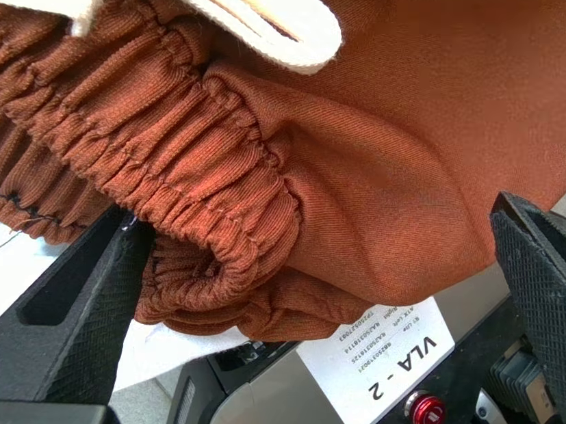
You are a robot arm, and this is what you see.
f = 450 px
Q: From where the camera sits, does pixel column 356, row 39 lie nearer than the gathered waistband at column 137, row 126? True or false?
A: False
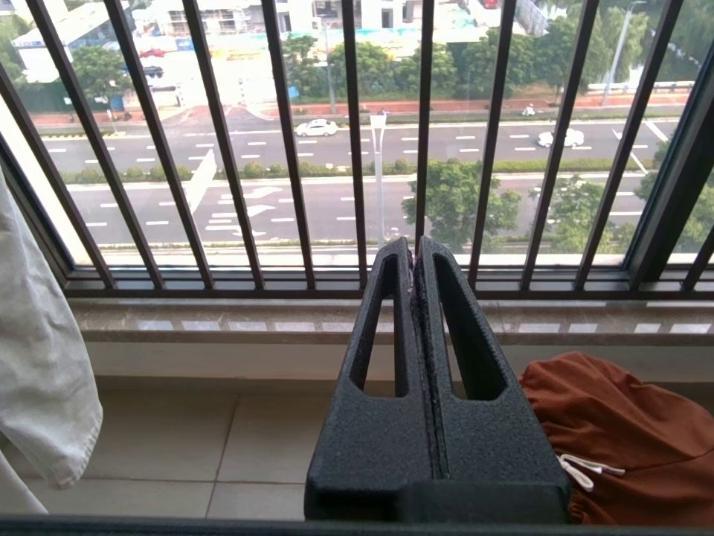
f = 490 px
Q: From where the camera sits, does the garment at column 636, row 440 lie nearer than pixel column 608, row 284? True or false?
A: True
